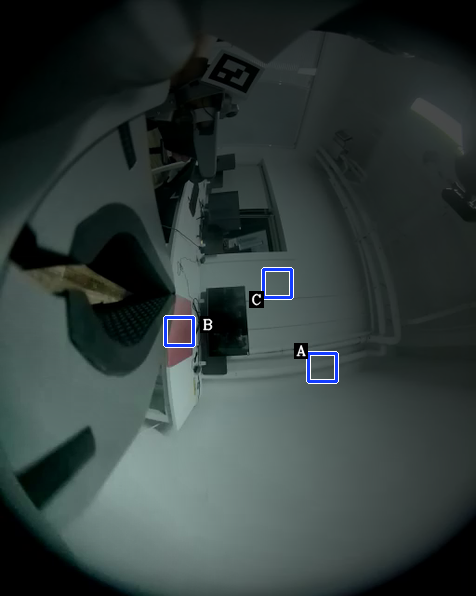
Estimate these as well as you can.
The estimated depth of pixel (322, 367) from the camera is 1.31 meters.
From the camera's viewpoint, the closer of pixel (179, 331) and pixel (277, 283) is pixel (179, 331).
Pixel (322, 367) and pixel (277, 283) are 1.06 meters apart.
